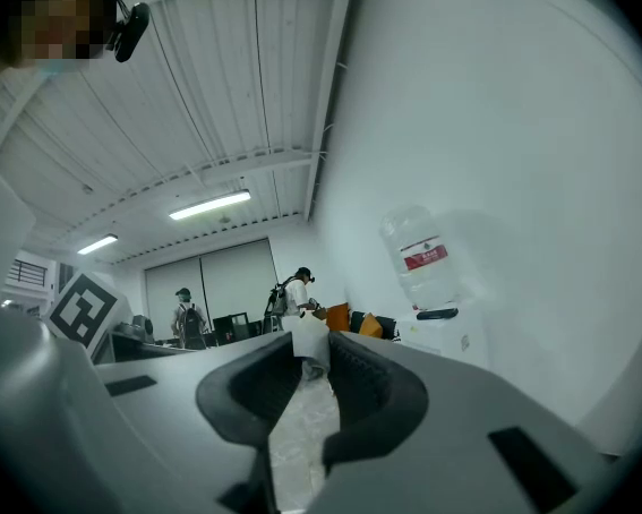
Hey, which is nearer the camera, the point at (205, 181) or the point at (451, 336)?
point at (451, 336)
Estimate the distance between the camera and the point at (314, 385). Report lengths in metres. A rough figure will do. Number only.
1.8
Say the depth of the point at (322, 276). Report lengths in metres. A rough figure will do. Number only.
3.3
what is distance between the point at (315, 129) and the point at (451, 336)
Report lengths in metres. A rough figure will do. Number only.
2.0
